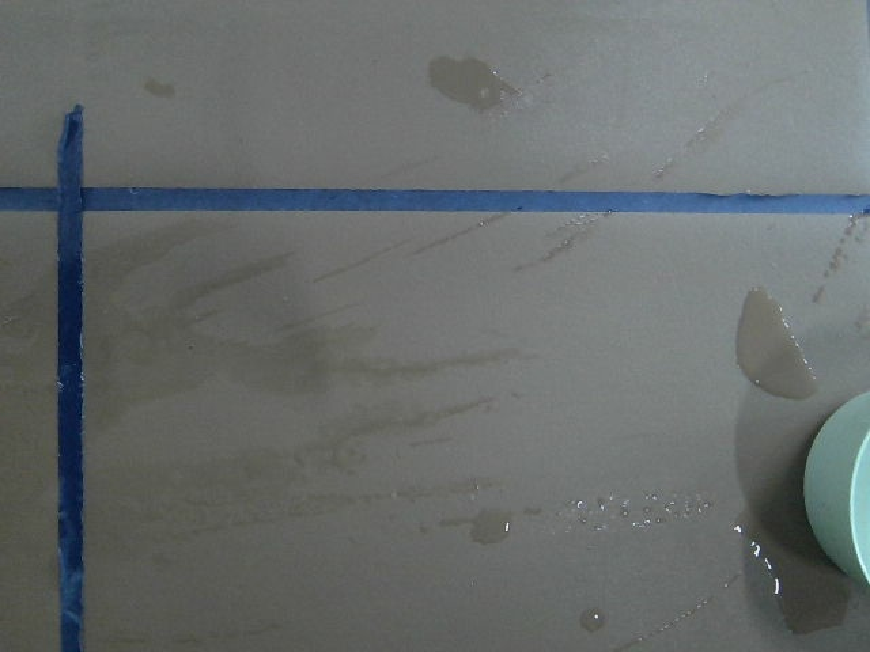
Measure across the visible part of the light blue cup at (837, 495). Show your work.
Physical size ≈ 7.2 cm
Edge pixels: (837, 410), (837, 565)
Size in pixels = 565 - 410 = 155 px
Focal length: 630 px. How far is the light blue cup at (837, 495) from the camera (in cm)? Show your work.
Distance = focal length * physical size / size in pixels = 630 * 7.2 / 155 = 29.3 cm
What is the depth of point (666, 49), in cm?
31.3
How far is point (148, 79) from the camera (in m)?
0.28
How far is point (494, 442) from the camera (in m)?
0.29
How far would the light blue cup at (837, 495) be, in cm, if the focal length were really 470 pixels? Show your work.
Distance = focal length * physical size / size in pixels = 470 * 7.2 / 155 = 21.8 cm
